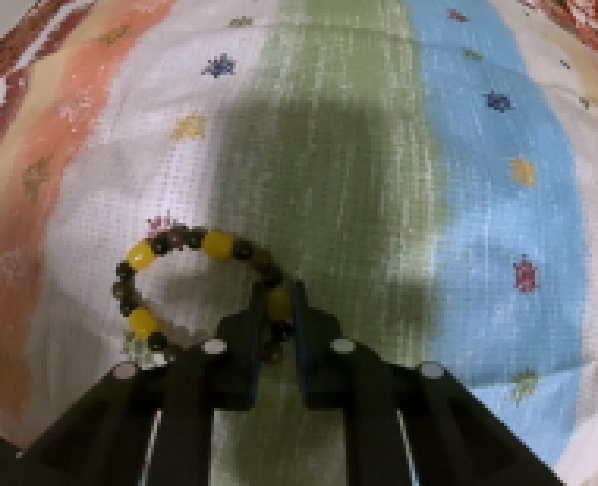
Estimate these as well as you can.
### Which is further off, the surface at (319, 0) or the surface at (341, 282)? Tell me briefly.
The surface at (319, 0) is further.

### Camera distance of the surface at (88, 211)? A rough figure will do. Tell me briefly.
About 13 cm from the camera.

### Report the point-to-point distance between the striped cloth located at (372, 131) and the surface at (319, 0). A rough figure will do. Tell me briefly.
Straight line: 15 cm.

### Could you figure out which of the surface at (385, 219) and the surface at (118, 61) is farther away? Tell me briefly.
The surface at (118, 61) sits farther back.

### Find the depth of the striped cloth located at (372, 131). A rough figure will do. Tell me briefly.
I'd estimate 14 cm.

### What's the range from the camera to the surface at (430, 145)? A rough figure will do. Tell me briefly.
Roughly 13 cm.

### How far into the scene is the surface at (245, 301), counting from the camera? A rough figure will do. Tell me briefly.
12 cm from the camera.

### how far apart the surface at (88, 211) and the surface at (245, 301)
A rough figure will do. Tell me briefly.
approx 11 cm

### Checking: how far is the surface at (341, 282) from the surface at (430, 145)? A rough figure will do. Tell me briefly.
About 9 cm.

